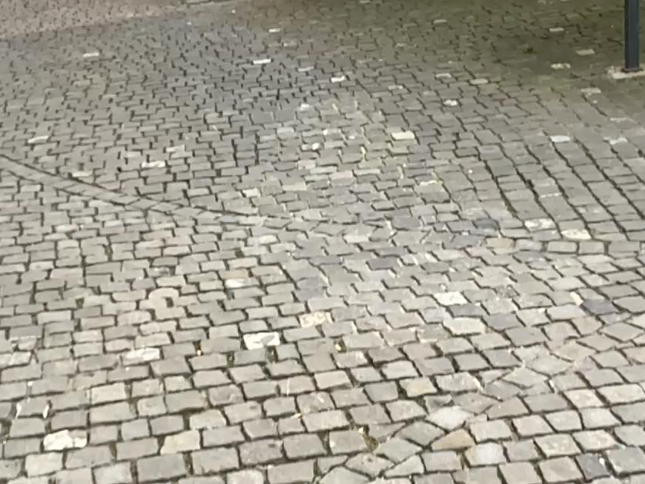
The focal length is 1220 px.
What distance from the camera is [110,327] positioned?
12.5ft

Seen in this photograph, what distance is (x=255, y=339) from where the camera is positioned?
3.66 m

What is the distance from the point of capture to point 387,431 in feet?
10.1

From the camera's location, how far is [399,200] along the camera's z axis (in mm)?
4885

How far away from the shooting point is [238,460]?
2.99m

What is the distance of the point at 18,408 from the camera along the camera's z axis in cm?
332

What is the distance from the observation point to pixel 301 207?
489 centimetres

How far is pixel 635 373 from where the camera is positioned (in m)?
3.30
